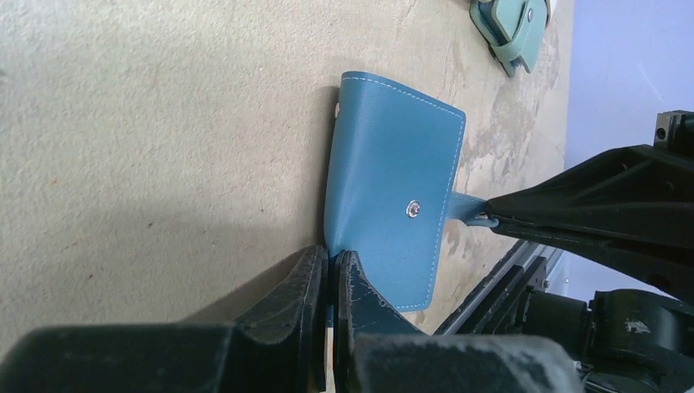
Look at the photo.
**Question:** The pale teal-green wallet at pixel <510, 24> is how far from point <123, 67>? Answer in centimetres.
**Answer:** 26.3

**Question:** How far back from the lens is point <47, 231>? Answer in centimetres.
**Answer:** 8.9

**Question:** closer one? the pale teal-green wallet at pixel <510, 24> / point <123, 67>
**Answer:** point <123, 67>

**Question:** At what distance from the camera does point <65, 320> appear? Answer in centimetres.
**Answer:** 9.4

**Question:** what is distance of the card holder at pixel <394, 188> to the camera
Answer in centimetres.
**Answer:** 16.3

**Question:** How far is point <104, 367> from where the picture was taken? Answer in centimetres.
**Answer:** 3.0

